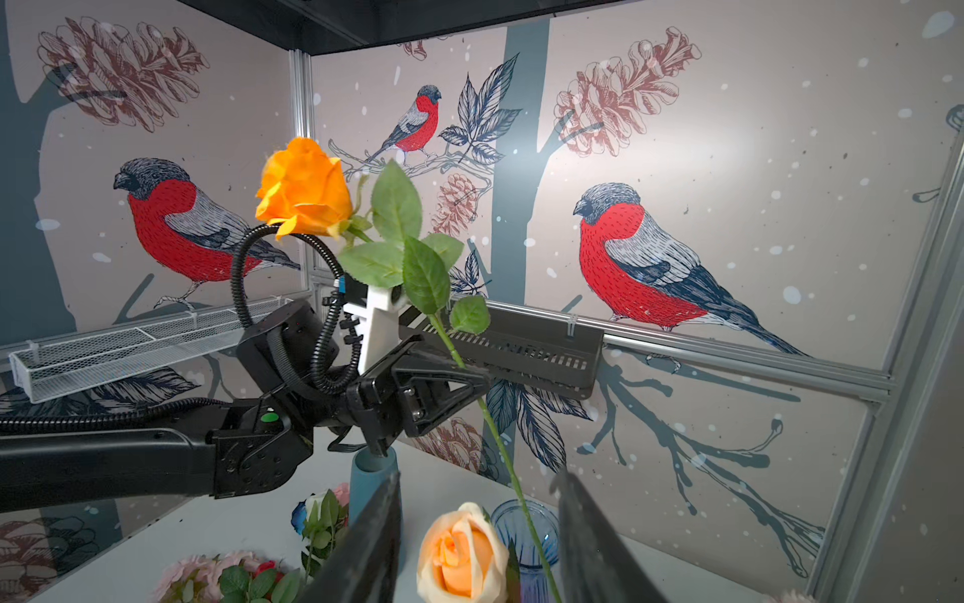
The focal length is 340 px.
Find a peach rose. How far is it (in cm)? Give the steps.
Location: (463, 558)
Opposite edges: (419, 552), (508, 552)
Size in the image = 508 − 419 = 89 px
Physical size ≈ 5.1 cm
Depth = focal length × physical size / size in the image = 340 × 5.1 / 89 = 19.5 cm
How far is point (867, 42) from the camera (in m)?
0.457
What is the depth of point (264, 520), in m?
0.689
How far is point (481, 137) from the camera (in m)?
0.732
